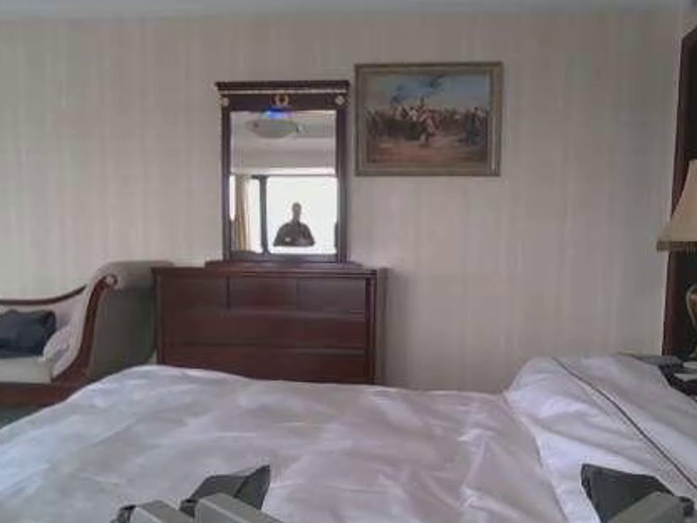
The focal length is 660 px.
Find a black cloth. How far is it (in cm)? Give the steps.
Position in the image: (19, 334)
Opposite edges: (10, 310), (10, 356)
Span in the image = 356 - 310 = 46 px
Real span ≈ 24.3 cm
Depth = focal length * real span / span in the image = 660 * 24.3 / 46 = 348.7 cm
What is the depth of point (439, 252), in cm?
366.7
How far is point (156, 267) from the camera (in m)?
3.322
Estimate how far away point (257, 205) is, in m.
3.677
